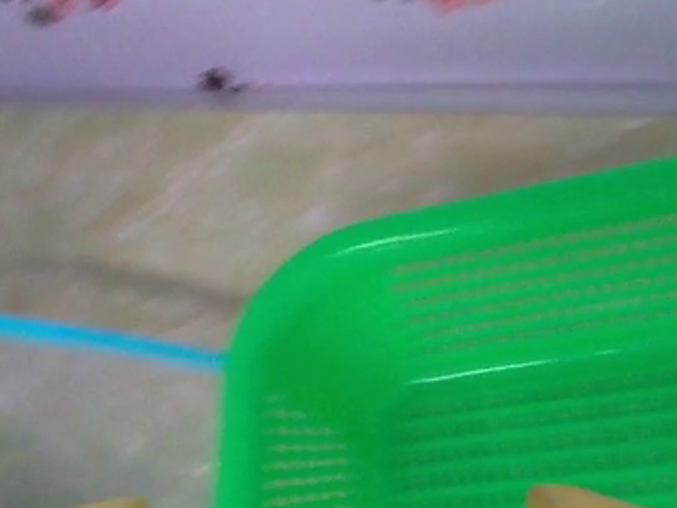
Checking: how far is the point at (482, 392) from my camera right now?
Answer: 36.6 centimeters
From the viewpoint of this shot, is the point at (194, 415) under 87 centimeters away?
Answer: Yes
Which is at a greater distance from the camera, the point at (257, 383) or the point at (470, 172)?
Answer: The point at (470, 172)
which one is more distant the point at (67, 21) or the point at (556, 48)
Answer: The point at (67, 21)
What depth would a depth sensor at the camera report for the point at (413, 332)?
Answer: 35.6 centimeters
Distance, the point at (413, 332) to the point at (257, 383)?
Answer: 8.6 centimeters
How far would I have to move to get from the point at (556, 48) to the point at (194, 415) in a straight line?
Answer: 30.3 centimeters
